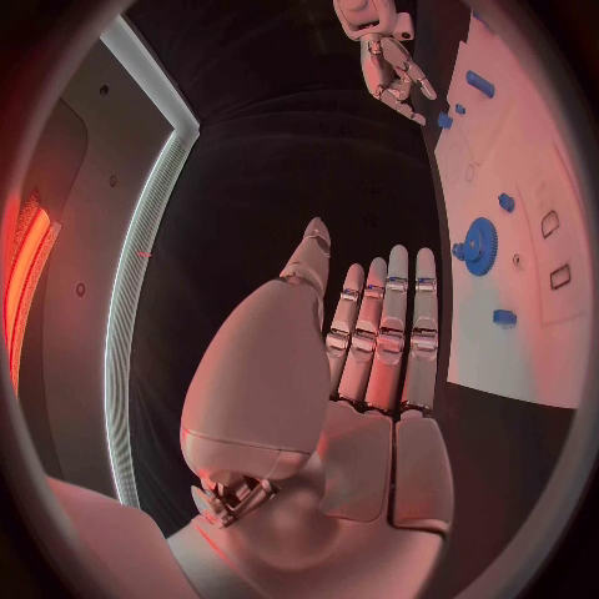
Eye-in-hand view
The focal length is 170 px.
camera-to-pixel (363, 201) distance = 0.599 meters
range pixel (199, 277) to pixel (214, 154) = 0.831 meters
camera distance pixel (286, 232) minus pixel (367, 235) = 0.092 meters
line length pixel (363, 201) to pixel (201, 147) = 1.443 meters
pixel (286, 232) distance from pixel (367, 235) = 0.313 meters
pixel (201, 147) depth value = 1.100 meters
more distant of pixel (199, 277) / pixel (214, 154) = pixel (214, 154)
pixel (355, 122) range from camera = 0.692 meters
